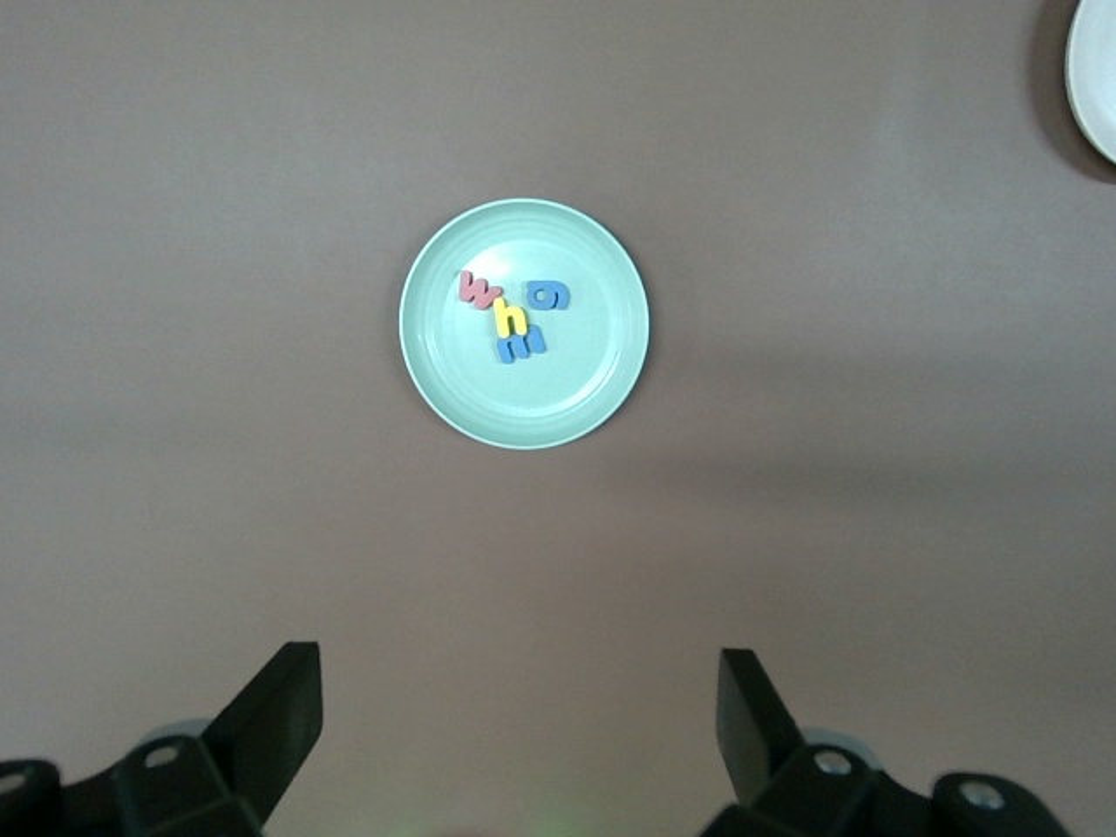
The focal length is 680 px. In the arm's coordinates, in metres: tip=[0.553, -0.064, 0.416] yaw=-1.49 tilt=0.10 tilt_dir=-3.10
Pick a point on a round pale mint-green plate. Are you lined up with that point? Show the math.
Round pale mint-green plate: at (544, 400)
Spot straight below the gripper: (553, 406)
Gap right in the picture ≈ -0.007 m
Gap up in the picture ≈ 0.006 m
Picture right, in the arm's axes = (cos(yaw), sin(yaw)) = (cos(-1.49), sin(-1.49)) = (0.081, -0.997)
Picture up, in the arm's axes = (-sin(yaw), cos(yaw)) = (0.997, 0.081)
Move = gap right × picture right + gap up × picture up = -0.007 × (0.081, -0.997) + 0.006 × (0.997, 0.081) = (0.005, 0.007) m
New position = tip + move = (0.553, -0.064) + (0.005, 0.007) = (0.558, -0.057) m
Length of the move = √(0.005² + 0.007²) = 0.009 m
Lined up (within 0.02 m)? 0.009 < 0.02, so yes
